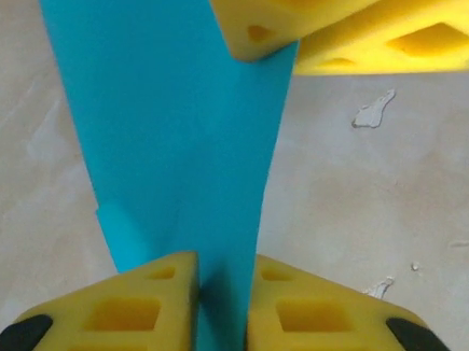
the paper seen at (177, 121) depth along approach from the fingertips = 0.038 m
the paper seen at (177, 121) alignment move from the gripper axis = 0.012 m to the left / 0.019 m up
